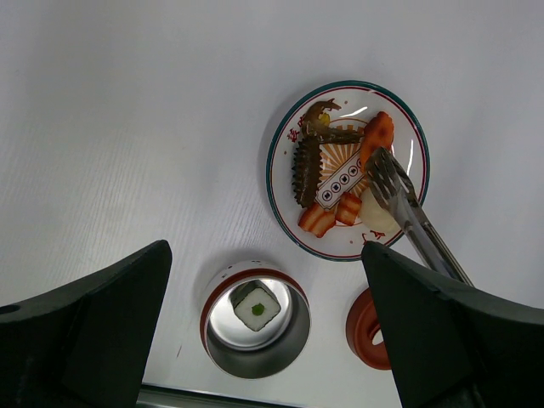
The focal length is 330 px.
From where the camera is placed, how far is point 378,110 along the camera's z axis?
373 mm

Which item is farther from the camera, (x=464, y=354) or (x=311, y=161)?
(x=311, y=161)

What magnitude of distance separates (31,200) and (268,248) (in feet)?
0.784

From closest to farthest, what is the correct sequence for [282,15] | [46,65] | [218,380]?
[46,65] → [282,15] → [218,380]

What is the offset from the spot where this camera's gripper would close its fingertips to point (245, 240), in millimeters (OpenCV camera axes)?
(-29, 18, 219)

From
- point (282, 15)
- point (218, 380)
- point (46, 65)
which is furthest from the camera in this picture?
point (218, 380)

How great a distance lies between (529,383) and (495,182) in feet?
1.543

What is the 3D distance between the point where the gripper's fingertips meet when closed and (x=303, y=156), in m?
0.216

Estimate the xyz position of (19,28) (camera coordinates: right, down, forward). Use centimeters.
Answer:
(-22.4, -15.7, 29.0)

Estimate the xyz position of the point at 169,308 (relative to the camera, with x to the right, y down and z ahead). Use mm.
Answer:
(-112, 110, 357)

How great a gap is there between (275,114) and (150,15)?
0.153 m

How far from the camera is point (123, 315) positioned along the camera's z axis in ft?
0.335

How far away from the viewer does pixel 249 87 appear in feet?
1.135

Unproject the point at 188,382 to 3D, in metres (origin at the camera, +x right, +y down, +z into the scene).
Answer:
(-0.097, 0.200, 0.375)

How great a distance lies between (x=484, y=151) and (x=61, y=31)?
500 millimetres

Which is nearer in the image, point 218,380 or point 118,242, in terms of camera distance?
point 118,242

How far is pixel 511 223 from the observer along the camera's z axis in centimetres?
46.5

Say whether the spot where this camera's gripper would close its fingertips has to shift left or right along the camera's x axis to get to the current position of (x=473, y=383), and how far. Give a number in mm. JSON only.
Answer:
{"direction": "right", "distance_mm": 46}

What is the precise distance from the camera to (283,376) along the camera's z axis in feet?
1.330

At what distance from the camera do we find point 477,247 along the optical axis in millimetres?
455

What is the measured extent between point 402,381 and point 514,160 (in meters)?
0.463

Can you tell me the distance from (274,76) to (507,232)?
0.391m

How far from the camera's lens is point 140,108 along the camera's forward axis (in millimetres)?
323

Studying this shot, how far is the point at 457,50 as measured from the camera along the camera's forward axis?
40.3 cm

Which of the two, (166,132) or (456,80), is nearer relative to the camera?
(166,132)

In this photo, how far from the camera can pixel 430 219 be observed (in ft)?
1.406

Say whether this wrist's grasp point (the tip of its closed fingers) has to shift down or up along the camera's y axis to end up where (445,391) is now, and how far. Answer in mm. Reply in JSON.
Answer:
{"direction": "down", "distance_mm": 27}
